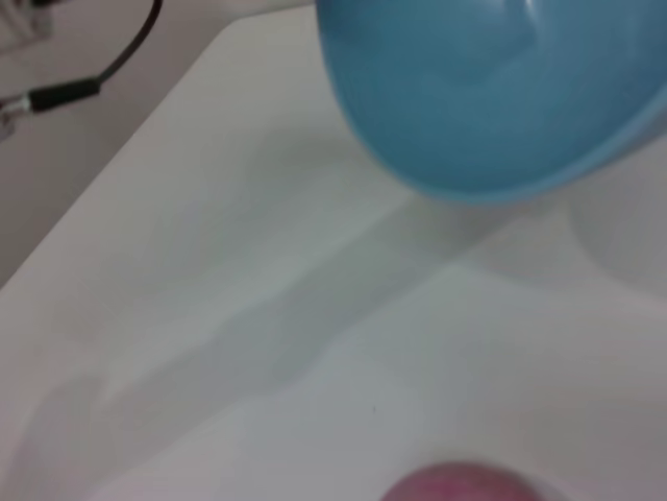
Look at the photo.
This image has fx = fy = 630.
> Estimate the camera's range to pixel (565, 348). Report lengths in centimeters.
26 centimeters
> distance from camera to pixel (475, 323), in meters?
0.29 meters
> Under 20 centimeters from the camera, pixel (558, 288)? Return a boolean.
False
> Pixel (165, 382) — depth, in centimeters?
39 centimeters
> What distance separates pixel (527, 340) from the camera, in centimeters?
27 centimeters
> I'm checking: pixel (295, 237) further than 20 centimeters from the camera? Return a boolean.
True
